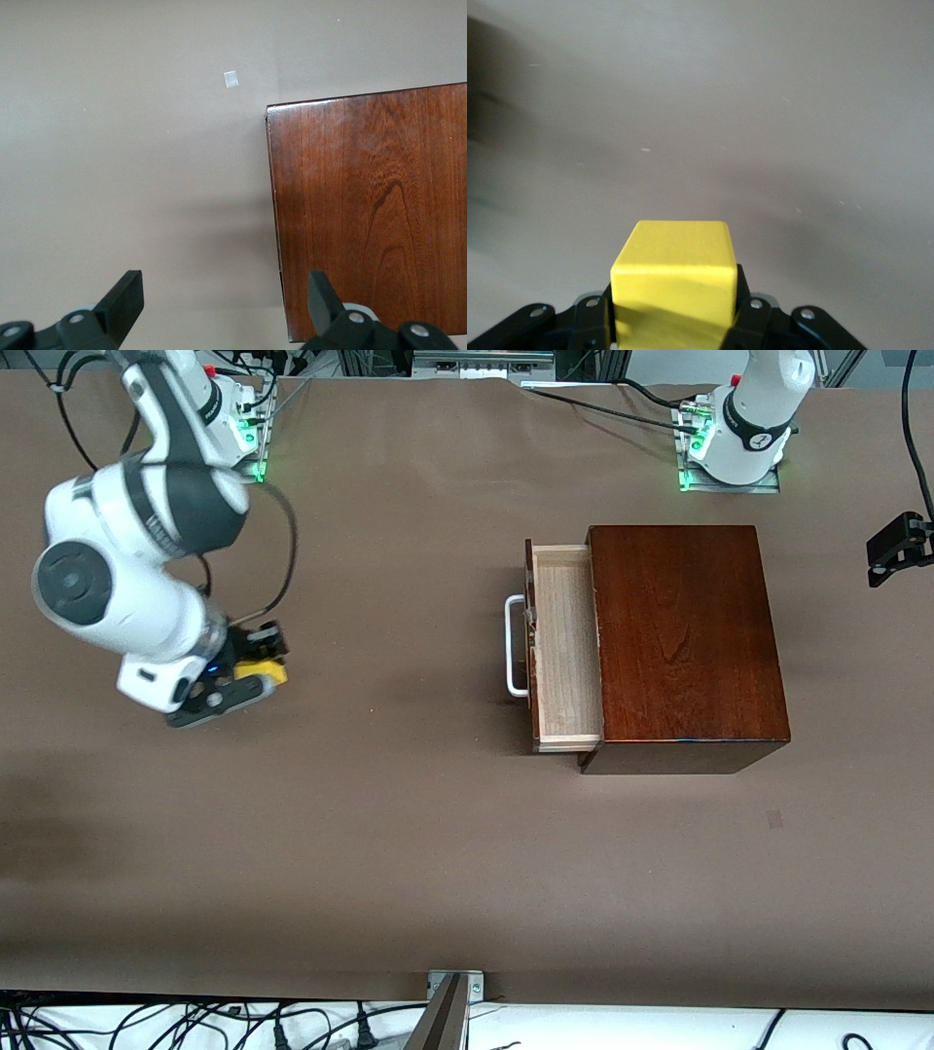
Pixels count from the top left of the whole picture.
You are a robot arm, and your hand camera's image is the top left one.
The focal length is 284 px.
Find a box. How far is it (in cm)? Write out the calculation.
Pixel: (372, 211)
Edge pixels: (365, 95), (375, 310)
Size in the image = sqrt((375 - 365)^2 + (310 - 95)^2) = 215 px
Physical size: about 29.7 cm
Depth = focal length * physical size / size in the image = 284 * 29.7 / 215 = 39.2 cm
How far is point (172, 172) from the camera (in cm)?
60.2
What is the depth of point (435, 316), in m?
0.393
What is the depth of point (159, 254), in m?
0.636
